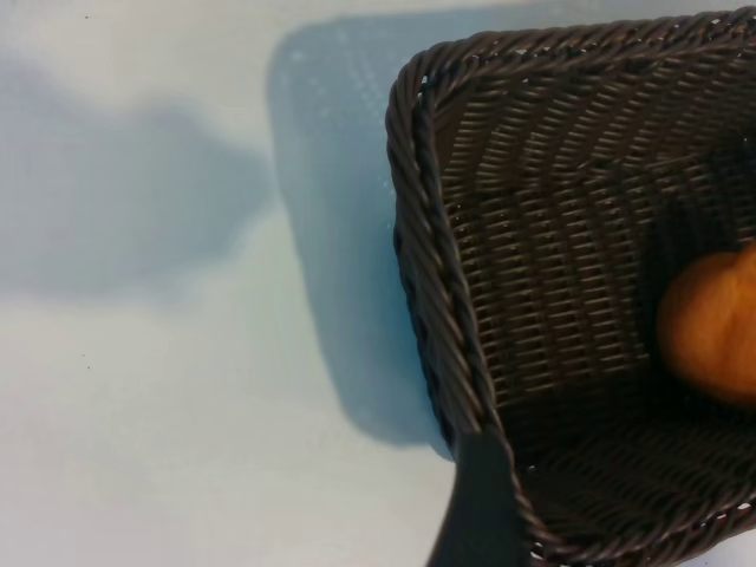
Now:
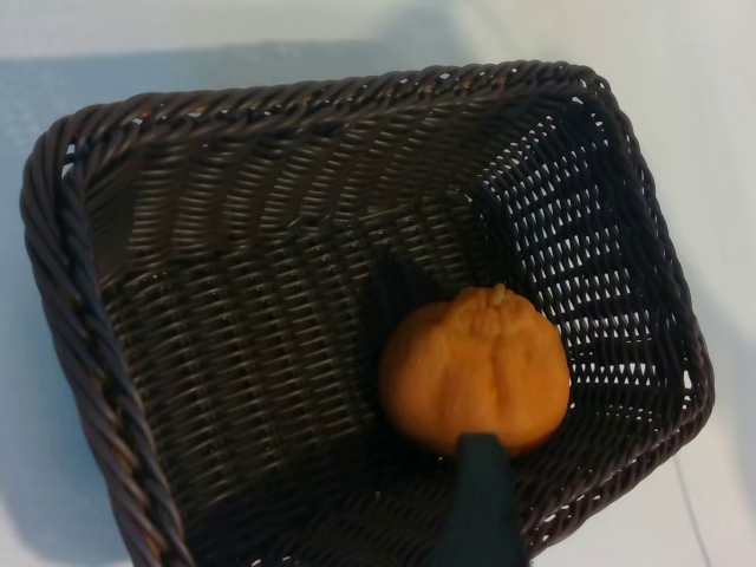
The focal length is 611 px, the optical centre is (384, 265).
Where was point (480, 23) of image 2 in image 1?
out of view
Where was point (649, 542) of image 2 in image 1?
out of view
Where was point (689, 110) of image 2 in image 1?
out of view
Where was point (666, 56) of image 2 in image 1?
out of view
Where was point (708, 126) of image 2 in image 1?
out of view
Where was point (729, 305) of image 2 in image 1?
out of view
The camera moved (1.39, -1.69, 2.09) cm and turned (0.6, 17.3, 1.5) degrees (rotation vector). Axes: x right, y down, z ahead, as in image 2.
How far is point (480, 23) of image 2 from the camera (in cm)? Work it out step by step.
In image 1: out of view, so can't triangulate
Estimated depth ≈ 37.6 cm
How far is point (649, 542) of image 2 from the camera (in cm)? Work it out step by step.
In image 1: out of view, so can't triangulate
Estimated depth ≈ 38.9 cm
